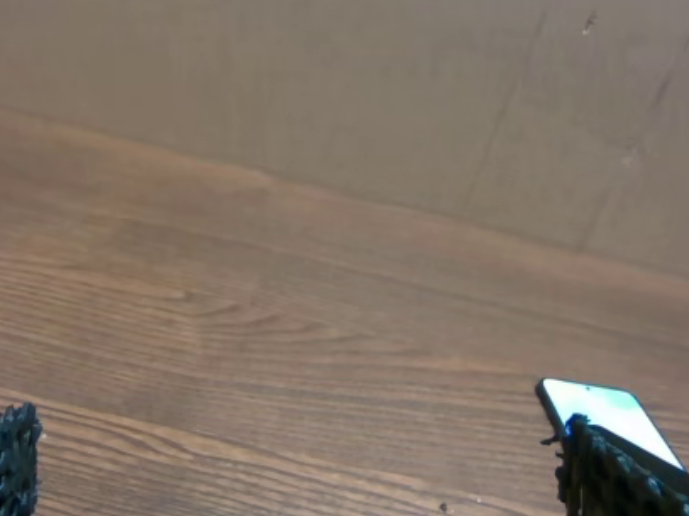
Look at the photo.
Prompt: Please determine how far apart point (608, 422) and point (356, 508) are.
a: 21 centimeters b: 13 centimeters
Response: a

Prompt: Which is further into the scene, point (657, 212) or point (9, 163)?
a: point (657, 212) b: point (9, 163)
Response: a

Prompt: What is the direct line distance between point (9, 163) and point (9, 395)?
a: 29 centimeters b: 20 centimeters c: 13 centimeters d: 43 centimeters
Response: a

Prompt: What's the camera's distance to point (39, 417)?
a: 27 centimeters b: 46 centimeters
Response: a

